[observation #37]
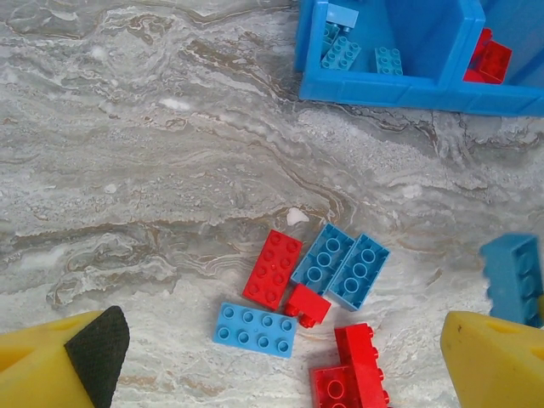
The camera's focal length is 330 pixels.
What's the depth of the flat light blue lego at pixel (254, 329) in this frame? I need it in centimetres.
26.8 cm
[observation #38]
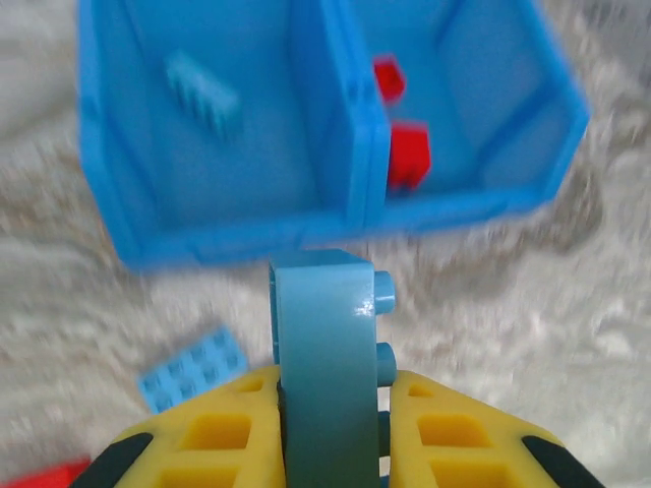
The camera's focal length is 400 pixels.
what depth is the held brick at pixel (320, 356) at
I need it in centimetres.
7.5 cm
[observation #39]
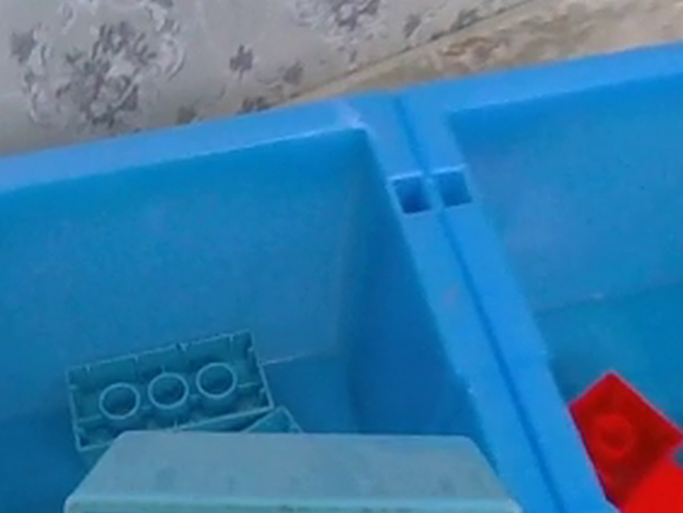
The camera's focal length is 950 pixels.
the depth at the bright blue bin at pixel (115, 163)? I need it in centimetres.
24.3 cm
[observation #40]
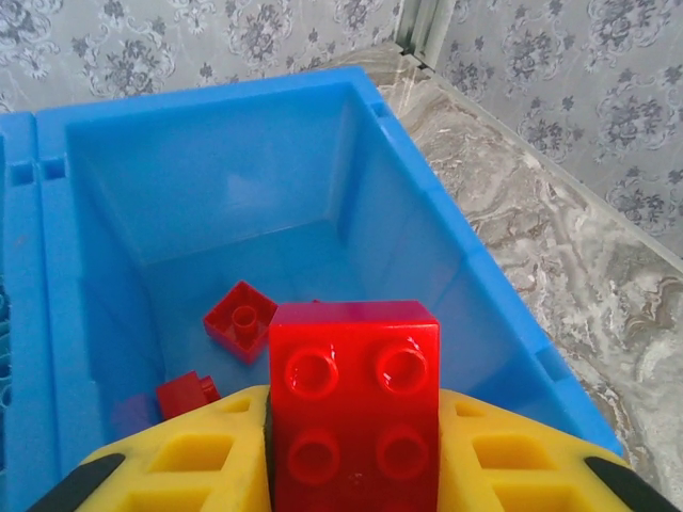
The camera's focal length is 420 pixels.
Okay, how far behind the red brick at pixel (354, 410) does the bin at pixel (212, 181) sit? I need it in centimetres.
15.2 cm
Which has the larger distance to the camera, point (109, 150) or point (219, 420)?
point (109, 150)
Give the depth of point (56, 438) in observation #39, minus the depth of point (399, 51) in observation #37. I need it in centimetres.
-11.8 cm
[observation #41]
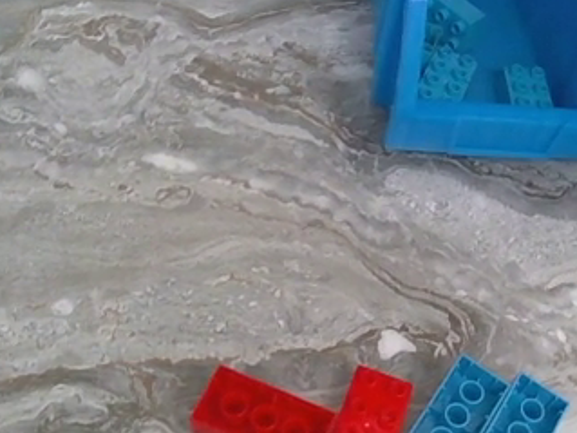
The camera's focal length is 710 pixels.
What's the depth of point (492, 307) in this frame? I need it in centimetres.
41.6 cm
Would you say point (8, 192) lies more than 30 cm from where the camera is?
yes
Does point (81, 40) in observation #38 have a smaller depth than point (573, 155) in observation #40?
yes
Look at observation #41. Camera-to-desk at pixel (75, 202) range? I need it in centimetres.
43.6 cm
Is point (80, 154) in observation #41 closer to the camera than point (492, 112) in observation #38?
no
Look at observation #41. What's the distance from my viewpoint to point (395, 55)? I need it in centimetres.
45.1 cm
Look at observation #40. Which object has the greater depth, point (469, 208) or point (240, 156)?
point (469, 208)
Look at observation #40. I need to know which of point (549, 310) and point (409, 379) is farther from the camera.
point (549, 310)
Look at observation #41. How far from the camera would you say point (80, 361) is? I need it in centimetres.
37.7 cm
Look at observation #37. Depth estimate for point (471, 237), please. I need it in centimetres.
34.8 cm
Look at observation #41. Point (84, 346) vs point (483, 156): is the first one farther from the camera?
no
